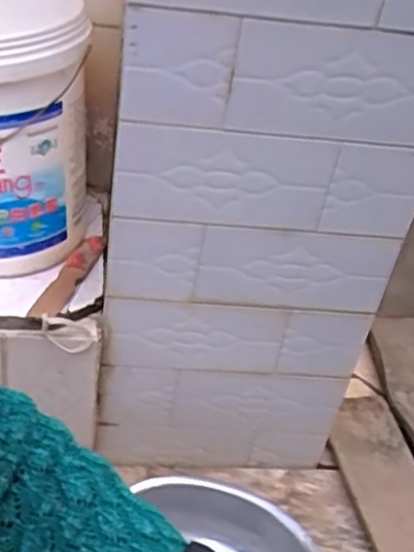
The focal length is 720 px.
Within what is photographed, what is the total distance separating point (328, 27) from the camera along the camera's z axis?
81.1 centimetres

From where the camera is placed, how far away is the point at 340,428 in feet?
4.418

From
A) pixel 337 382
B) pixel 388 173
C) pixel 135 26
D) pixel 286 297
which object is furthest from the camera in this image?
pixel 337 382

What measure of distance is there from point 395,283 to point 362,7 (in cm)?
85.0

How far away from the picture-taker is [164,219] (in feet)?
3.093

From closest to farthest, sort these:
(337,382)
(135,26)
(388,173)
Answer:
(135,26) → (388,173) → (337,382)

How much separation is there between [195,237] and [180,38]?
0.275 metres

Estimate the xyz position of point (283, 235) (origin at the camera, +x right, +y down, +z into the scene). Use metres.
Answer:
(0.103, -0.055, 0.986)

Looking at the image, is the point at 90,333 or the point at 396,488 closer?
the point at 90,333

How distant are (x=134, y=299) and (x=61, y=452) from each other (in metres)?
0.720

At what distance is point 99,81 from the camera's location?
123.4 cm

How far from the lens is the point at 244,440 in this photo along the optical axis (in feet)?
4.052

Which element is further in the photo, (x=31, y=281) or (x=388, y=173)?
(x=31, y=281)

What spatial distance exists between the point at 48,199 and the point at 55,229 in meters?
0.064

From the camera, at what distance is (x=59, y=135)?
1.000 meters

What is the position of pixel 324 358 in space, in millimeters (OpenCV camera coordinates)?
(182, 128, 1135)

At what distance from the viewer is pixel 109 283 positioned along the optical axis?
101.1cm

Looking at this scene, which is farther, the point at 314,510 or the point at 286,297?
the point at 314,510

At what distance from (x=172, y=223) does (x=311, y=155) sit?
0.197 m

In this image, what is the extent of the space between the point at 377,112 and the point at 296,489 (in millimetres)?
693

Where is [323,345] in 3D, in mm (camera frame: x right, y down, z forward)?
(178, 107, 1119)

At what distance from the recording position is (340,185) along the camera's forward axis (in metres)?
0.943

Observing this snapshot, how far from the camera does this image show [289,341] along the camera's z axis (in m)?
1.107
